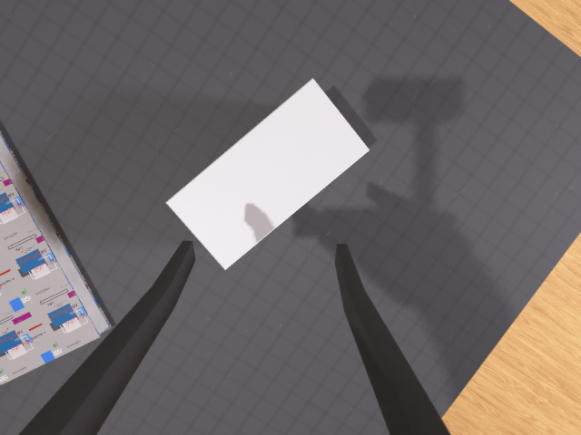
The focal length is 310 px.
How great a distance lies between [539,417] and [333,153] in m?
1.255

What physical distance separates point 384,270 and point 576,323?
1.059m

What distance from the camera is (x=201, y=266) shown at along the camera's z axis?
0.275 meters

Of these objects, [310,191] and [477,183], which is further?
[477,183]

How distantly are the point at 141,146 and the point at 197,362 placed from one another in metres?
0.196

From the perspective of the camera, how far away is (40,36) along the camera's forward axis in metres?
0.254

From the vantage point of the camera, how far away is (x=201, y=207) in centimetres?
19.7

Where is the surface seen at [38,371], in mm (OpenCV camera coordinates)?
(-223, 136, 279)

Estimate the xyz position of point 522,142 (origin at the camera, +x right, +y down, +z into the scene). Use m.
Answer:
(0.203, -0.066, 0.275)

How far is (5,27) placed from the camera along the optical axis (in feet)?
0.830

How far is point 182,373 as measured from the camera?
0.283 metres

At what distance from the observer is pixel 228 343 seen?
0.926ft

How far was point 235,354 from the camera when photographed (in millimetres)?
283

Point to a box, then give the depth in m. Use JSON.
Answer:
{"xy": [268, 174], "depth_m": 0.197}

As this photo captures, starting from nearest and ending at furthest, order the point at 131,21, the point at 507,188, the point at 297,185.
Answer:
the point at 297,185
the point at 131,21
the point at 507,188

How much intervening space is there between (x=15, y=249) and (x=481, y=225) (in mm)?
391

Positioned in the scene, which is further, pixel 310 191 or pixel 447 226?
pixel 447 226

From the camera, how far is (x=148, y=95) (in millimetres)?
261
